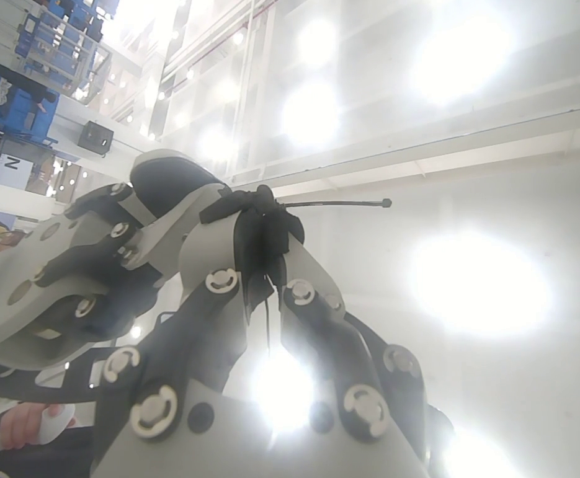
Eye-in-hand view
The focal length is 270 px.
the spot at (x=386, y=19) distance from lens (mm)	6003
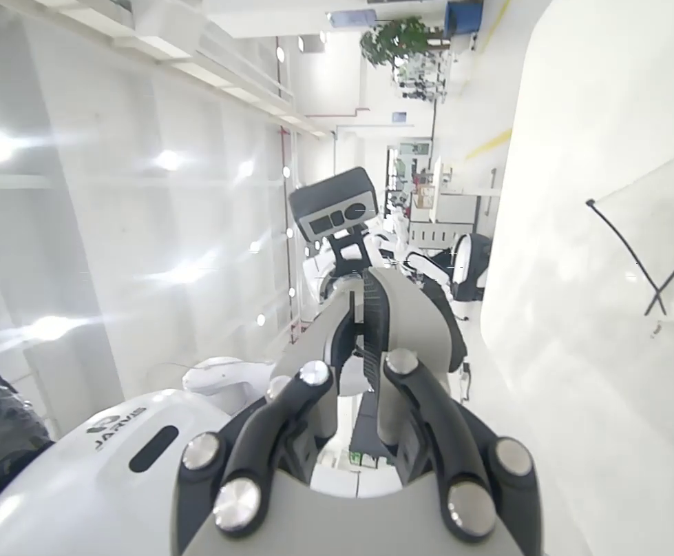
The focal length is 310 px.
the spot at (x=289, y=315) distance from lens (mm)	12114
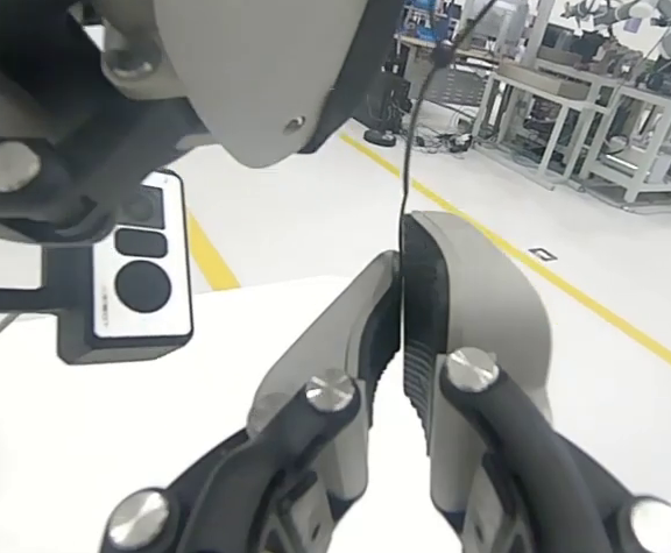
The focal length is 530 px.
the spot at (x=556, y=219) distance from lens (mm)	3123
